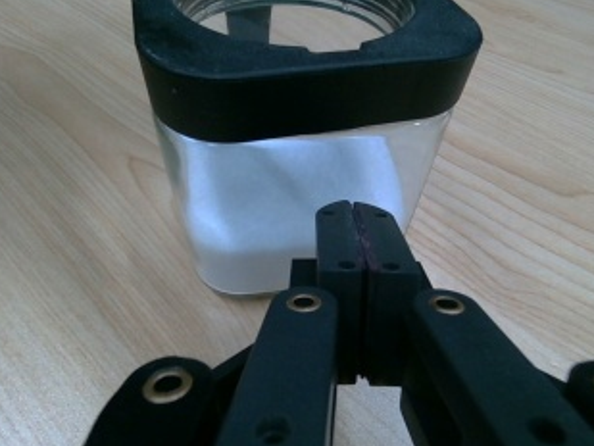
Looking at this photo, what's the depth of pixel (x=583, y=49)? 26.3 cm
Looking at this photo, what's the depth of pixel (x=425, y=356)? 6.6 cm
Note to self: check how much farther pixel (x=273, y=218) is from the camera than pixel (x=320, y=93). 2.5 cm
